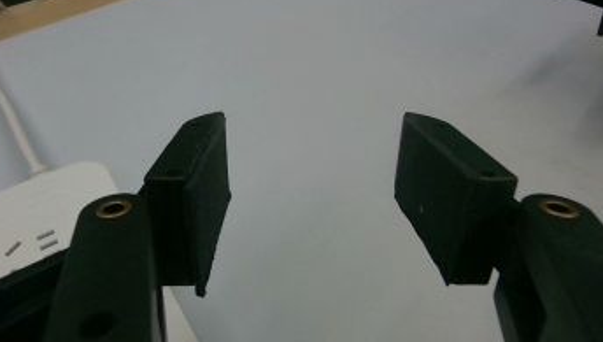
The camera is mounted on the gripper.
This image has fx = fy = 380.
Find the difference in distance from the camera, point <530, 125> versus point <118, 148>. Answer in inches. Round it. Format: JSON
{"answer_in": 2}
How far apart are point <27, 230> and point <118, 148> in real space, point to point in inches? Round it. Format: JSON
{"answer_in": 4}
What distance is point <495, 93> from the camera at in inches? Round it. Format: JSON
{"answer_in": 13}
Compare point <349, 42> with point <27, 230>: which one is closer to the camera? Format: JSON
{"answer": "point <27, 230>"}
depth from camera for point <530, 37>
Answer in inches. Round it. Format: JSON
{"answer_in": 16}
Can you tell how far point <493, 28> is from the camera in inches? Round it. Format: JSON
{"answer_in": 16}
